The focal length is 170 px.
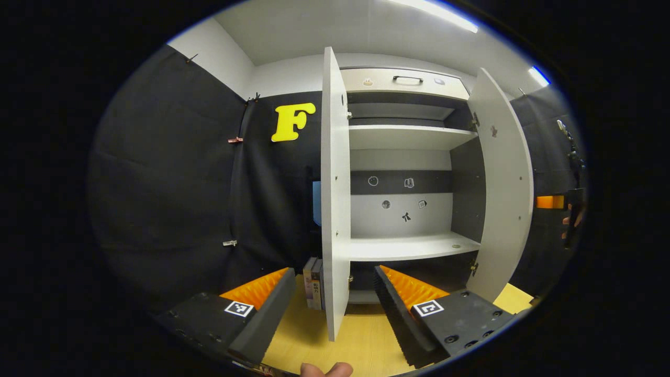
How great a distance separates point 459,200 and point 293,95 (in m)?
1.32

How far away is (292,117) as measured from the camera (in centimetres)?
104.2

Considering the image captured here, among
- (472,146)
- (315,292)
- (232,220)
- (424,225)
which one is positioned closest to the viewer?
(472,146)

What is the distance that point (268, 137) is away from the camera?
103.6 cm

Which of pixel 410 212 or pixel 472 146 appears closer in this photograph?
pixel 472 146

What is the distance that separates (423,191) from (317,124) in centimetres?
80.9

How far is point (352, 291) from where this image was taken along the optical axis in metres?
0.53

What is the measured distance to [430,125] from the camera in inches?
27.20

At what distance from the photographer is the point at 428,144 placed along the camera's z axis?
627 millimetres

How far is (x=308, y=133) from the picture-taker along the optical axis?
1035mm

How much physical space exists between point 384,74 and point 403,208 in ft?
2.15

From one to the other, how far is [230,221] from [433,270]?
1.16m

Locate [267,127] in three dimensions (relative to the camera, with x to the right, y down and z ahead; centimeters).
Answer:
(-47.6, -50.8, 104.0)

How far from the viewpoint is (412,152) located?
28.49 inches

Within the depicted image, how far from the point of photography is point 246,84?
42.54 inches

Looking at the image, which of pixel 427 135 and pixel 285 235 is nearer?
pixel 427 135

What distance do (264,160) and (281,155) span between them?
124 millimetres

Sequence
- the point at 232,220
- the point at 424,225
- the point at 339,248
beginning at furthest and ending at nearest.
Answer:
the point at 232,220
the point at 424,225
the point at 339,248

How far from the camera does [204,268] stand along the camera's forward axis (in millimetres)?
600

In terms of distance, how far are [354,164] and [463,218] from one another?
22.88 inches

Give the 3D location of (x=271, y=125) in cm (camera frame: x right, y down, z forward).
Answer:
(-44.1, -52.4, 104.2)

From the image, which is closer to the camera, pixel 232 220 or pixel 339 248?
pixel 339 248

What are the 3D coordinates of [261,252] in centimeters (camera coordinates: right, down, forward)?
(-49.8, 47.9, 99.4)
